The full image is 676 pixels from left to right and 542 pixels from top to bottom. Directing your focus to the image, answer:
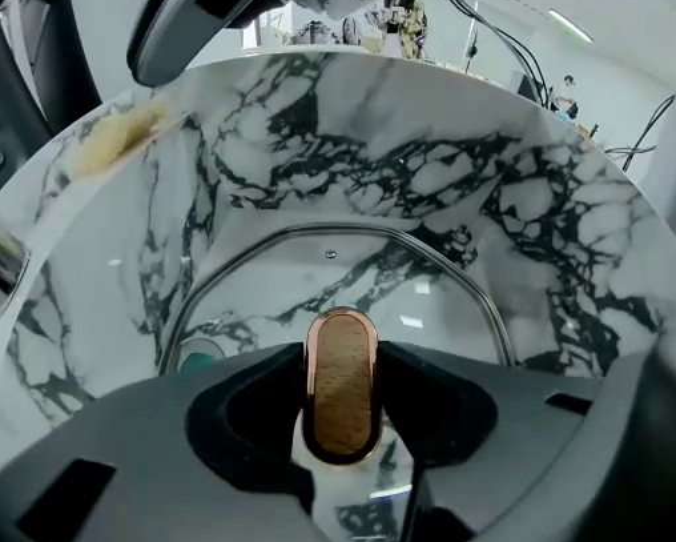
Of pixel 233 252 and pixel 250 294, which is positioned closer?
pixel 250 294

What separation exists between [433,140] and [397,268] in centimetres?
13.0

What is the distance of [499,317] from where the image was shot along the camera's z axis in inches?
6.74

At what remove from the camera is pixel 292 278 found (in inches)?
7.72

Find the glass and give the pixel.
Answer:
(351, 271)

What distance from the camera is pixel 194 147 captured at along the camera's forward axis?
15.2cm

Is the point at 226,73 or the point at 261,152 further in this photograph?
the point at 261,152

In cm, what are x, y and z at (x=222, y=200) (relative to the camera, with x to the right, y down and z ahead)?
(-14.6, -8.6, 22.2)

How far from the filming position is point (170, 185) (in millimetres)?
137

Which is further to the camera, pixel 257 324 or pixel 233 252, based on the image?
pixel 233 252

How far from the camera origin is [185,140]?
5.42 inches

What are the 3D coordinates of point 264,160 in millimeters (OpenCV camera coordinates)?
(-79, -115, 186)

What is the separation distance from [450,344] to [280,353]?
0.153 m

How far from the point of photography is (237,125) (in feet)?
0.498

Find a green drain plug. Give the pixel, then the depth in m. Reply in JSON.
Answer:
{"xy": [198, 358], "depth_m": 0.154}

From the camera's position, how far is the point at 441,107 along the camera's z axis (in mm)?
124

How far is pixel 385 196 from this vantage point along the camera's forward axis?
0.702ft

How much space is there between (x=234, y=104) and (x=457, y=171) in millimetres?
227

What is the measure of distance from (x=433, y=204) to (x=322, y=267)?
0.148 meters
